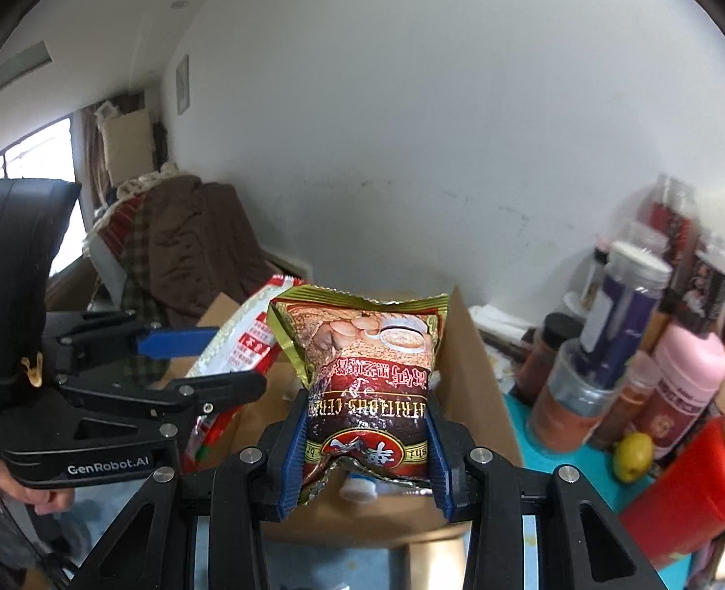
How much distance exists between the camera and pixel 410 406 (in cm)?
9.1

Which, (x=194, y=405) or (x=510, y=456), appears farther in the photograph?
(x=510, y=456)

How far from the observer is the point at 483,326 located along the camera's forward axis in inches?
16.89

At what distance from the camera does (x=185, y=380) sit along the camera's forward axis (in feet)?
0.39

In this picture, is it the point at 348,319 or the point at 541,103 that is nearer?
the point at 348,319

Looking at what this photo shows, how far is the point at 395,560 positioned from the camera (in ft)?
0.58

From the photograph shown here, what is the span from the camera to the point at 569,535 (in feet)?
0.12

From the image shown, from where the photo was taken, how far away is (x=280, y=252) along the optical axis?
3.300ft

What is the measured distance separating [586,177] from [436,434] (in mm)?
406

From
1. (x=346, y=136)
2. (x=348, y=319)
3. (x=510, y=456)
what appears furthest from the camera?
(x=346, y=136)

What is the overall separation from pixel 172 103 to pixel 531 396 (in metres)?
2.61

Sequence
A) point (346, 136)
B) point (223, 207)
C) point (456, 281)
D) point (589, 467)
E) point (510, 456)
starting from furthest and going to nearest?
1. point (223, 207)
2. point (346, 136)
3. point (456, 281)
4. point (589, 467)
5. point (510, 456)

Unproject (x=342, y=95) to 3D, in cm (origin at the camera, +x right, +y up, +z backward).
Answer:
(-4.4, 43.7, -55.5)

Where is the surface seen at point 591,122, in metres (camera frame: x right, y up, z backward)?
(0.295, 0.234, -0.261)

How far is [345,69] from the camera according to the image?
518 mm

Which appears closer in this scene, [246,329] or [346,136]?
[246,329]

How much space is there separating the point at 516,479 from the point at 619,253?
0.21 meters

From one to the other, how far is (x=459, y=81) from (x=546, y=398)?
46.3cm

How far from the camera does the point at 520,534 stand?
0.131 ft

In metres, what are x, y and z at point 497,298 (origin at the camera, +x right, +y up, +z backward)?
(0.229, -0.004, -0.477)

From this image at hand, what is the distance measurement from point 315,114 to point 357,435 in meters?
0.74

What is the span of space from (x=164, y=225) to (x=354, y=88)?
54.1cm

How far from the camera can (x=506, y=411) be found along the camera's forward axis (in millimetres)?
170
